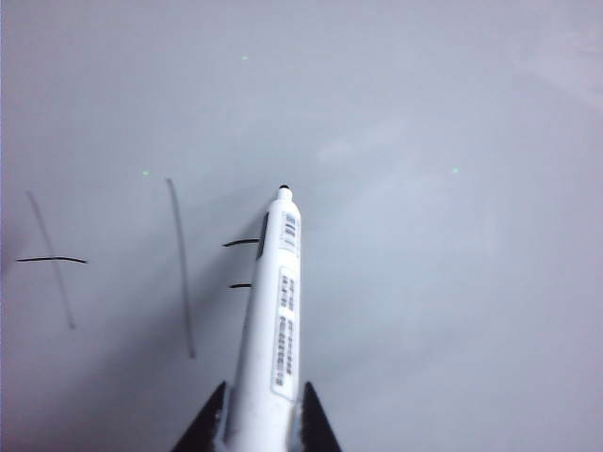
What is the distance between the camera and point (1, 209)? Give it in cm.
27.5 centimeters
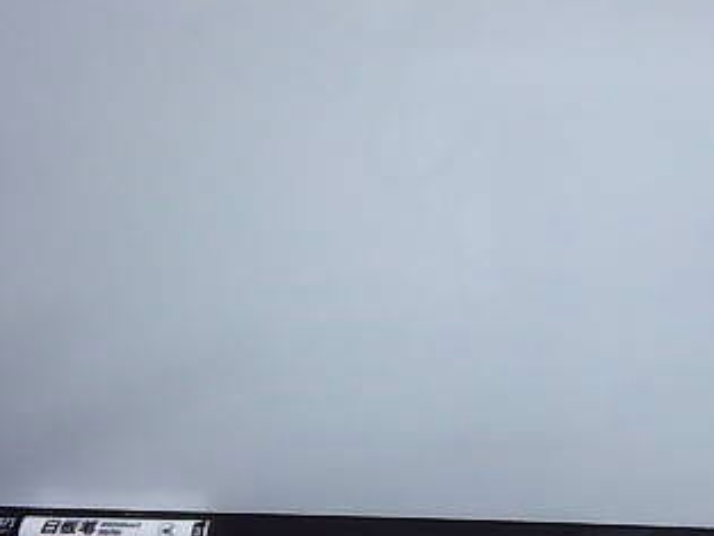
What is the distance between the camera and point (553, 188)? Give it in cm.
39.0 centimeters
